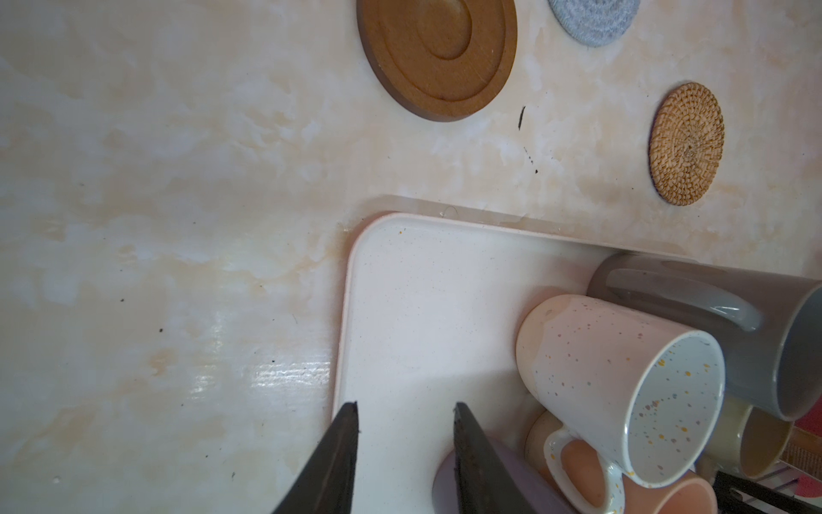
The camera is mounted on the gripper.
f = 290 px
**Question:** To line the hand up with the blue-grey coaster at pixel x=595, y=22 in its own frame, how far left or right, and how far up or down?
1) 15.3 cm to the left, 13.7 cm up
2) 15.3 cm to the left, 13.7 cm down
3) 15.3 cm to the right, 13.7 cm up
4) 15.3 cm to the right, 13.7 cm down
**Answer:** 3

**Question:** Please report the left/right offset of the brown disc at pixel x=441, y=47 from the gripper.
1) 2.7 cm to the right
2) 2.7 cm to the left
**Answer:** 1

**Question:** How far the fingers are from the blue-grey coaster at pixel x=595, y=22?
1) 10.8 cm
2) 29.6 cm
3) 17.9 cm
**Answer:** 2

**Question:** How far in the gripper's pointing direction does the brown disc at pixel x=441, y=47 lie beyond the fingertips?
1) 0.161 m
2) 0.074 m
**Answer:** 1

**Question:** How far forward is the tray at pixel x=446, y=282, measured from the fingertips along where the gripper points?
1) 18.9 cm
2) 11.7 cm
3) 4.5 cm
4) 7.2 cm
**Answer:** 2

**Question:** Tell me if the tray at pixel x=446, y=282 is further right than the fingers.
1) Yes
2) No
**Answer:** 1

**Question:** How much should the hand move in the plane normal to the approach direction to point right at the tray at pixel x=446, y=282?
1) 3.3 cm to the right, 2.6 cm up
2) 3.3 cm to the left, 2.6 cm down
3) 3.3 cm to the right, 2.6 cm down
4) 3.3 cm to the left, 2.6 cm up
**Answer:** 3

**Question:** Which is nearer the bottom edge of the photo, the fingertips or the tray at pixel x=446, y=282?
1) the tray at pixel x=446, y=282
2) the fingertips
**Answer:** 2

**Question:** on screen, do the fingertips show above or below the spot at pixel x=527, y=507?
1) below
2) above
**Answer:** 2

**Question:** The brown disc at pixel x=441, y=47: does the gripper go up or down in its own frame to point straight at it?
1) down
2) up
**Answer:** 2

